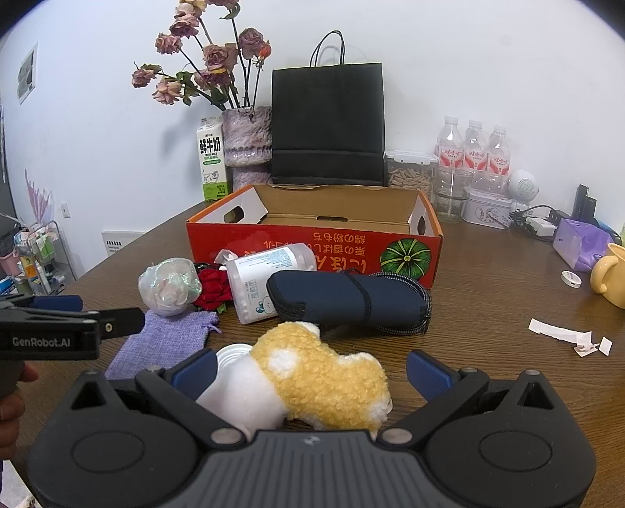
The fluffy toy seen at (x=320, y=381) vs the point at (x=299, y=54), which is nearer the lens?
fluffy toy seen at (x=320, y=381)
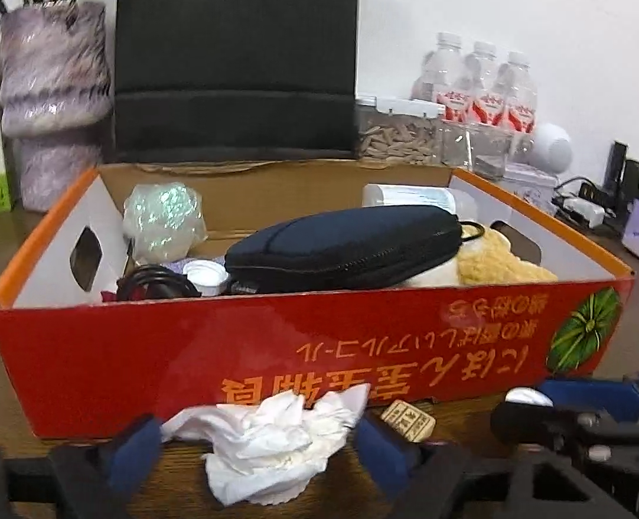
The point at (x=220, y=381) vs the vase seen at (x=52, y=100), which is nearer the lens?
point at (x=220, y=381)
